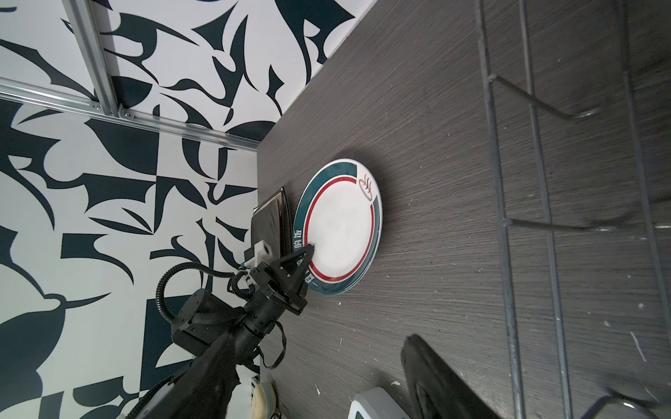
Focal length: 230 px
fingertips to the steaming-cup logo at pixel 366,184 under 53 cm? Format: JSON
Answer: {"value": true}
